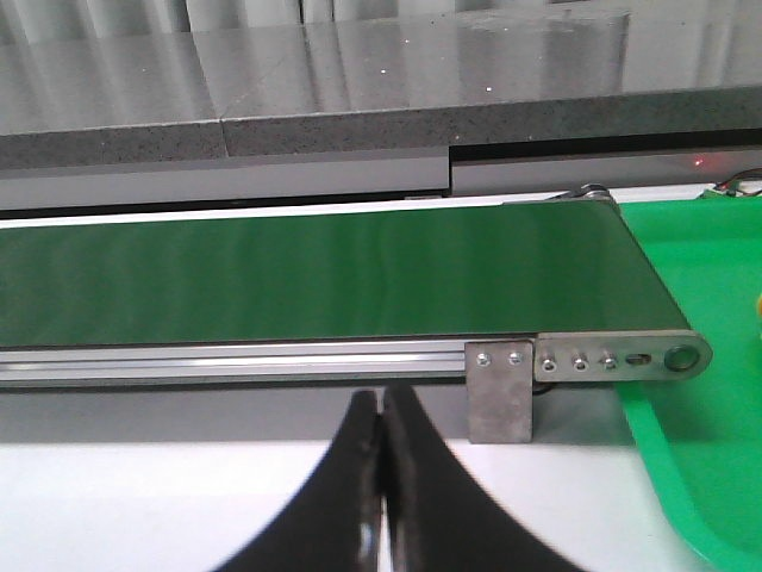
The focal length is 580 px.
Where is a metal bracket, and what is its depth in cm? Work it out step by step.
Location: (498, 366)
Opposite edges: (467, 391), (531, 391)
Apparent size = 531 - 467 = 64 px
Actual size ≈ 3.3 cm
Depth = focal length * actual size / apparent size = 580 * 3.3 / 64 = 29.9 cm
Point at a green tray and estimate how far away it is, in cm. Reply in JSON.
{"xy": [697, 428], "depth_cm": 31.5}
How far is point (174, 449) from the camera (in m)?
0.350
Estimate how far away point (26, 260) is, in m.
0.413
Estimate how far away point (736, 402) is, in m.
0.328
